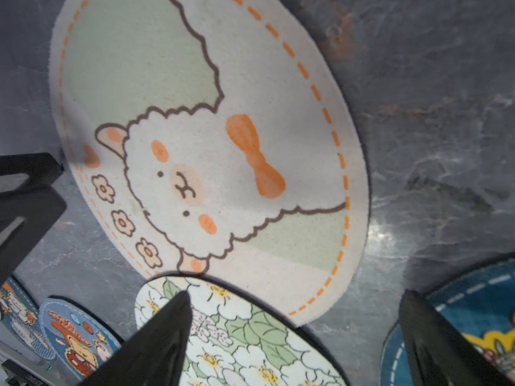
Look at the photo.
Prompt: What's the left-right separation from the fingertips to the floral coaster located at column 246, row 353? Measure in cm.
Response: 2.9 to the left

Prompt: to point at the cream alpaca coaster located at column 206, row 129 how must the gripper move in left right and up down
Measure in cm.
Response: 3.7 to the left, 5.3 up

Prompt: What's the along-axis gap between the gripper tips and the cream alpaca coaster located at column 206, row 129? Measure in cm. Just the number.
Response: 4.0

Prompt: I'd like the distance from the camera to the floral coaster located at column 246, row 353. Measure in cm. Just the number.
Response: 15.2

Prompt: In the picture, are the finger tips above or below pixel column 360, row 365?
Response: above

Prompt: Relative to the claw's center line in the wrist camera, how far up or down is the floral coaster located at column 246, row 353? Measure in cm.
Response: 7.5 down

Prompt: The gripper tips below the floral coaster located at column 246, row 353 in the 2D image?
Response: no

